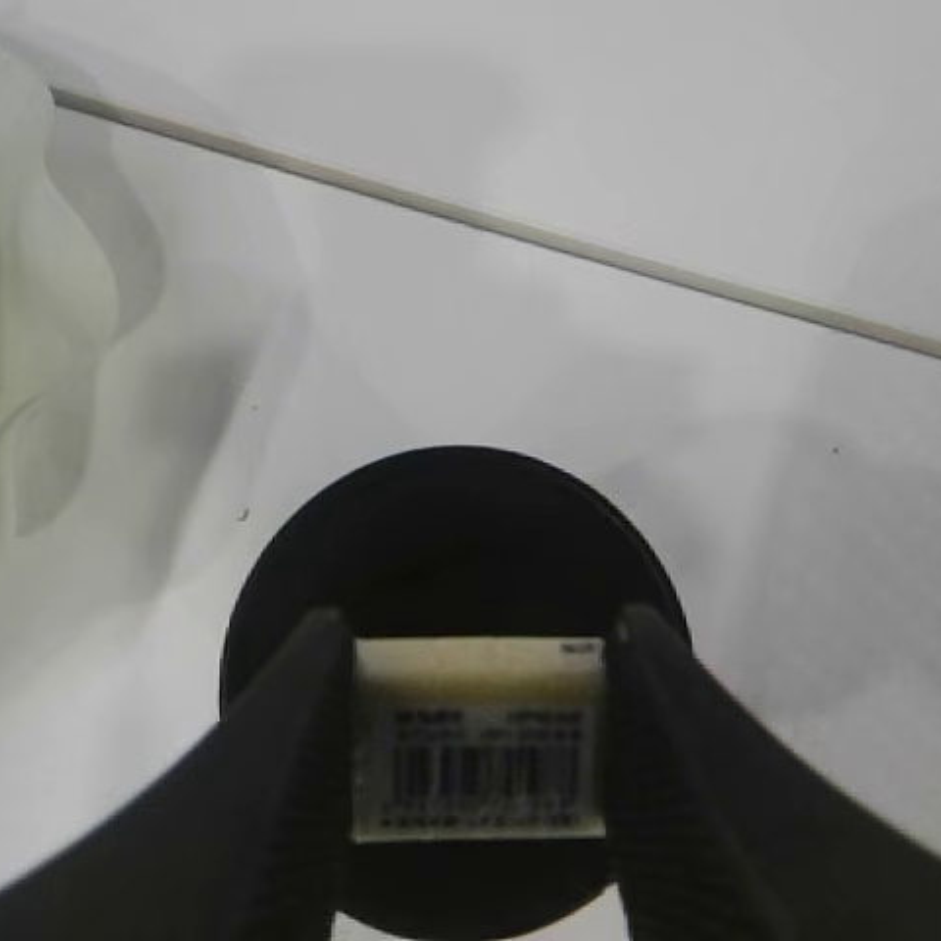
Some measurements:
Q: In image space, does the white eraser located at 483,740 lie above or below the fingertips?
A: below
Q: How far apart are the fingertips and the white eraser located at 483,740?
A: approximately 1.5 centimeters
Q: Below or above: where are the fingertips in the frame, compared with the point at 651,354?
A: below
